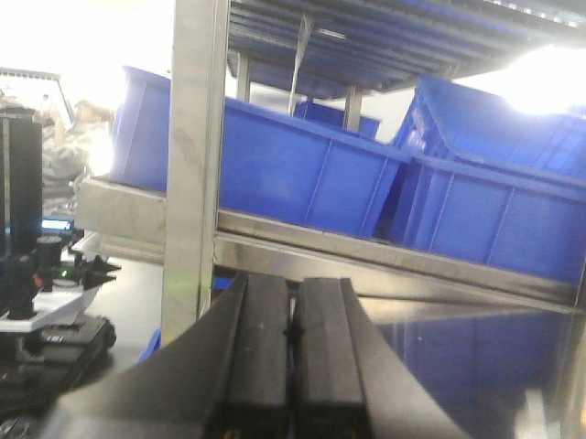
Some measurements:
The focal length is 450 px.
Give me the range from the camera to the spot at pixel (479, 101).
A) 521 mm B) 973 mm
B
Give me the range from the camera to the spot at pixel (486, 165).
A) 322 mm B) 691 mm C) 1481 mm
B
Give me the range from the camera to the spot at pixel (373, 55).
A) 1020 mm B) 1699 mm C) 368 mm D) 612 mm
A
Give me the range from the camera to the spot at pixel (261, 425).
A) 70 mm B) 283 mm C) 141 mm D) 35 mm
A
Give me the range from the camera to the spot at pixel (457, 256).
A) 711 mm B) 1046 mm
A
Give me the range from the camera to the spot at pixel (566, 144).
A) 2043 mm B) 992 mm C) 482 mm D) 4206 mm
B
